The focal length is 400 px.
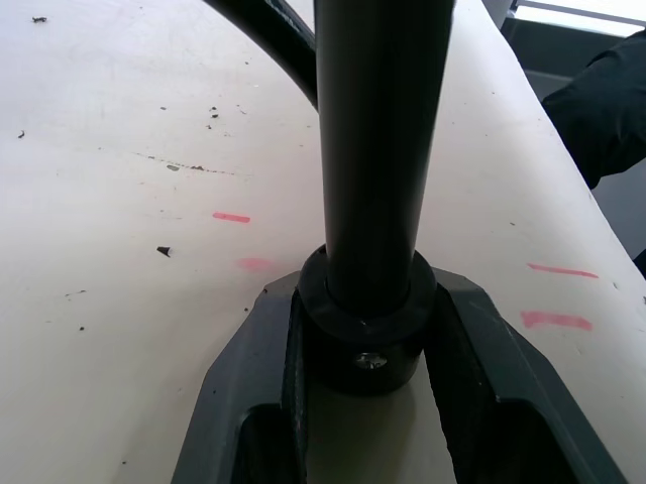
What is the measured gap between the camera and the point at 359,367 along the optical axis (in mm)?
77

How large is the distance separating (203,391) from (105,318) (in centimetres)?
5.1

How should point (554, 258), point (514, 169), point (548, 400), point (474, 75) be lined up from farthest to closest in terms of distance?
point (474, 75) → point (514, 169) → point (554, 258) → point (548, 400)

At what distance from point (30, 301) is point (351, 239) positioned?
86 mm

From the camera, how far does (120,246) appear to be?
0.368ft

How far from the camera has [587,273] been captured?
0.424 ft

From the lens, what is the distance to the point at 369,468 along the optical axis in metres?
0.083

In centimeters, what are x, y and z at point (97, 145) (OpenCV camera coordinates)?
(-8.2, -3.5, 14.0)

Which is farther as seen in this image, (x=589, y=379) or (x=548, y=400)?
(x=589, y=379)

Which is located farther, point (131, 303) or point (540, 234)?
point (540, 234)

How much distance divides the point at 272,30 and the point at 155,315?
0.233 ft

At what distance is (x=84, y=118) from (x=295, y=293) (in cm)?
12.5

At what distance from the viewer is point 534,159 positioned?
0.570 feet

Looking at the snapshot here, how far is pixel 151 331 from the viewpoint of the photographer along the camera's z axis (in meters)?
0.097

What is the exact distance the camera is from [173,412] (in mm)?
85

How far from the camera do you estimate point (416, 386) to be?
0.305 ft

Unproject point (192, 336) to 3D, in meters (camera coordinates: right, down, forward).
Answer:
(-0.033, 0.022, 0.097)

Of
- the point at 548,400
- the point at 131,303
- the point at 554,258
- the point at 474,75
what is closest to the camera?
the point at 548,400

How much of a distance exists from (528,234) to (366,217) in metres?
0.100

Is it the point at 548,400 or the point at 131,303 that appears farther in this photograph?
the point at 131,303

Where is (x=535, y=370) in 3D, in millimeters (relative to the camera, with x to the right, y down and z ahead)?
(33, 20, 63)

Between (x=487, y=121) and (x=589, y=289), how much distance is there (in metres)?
0.098

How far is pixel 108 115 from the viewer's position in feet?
0.499
